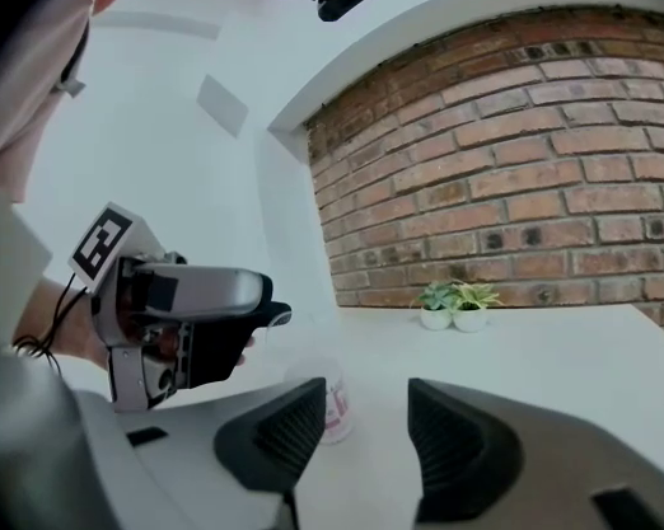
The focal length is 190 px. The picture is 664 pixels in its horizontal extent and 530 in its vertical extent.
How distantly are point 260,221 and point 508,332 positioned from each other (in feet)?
2.169

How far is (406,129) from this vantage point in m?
0.412

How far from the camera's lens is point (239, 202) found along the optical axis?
2.200 ft

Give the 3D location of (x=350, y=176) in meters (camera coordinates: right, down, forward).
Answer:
(0.050, -0.272, 0.561)

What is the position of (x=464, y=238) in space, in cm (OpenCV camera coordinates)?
(28.5, -6.4, 35.3)

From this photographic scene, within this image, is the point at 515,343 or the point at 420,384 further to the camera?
the point at 515,343

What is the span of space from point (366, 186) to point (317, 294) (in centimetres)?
37.9

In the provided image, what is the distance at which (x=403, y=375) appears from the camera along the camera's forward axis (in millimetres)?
223

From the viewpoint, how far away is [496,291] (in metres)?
0.312

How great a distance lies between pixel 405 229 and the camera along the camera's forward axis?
457mm

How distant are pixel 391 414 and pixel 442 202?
42.1 centimetres

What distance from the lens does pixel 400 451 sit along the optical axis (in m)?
0.118

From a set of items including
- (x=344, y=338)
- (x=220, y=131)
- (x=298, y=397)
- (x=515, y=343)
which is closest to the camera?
(x=298, y=397)

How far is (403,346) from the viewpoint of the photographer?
0.972 ft

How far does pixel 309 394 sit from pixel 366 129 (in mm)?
624

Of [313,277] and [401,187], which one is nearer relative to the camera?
[401,187]

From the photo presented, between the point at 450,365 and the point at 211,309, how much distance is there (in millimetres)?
276

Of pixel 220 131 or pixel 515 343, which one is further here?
pixel 220 131

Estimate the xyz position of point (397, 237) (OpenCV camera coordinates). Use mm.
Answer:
(168, -75, 475)

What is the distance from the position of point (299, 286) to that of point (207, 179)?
0.491 metres

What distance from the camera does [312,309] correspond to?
63.4cm

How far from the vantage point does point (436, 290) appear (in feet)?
1.030

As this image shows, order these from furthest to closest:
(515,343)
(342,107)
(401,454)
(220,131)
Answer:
1. (220,131)
2. (342,107)
3. (515,343)
4. (401,454)
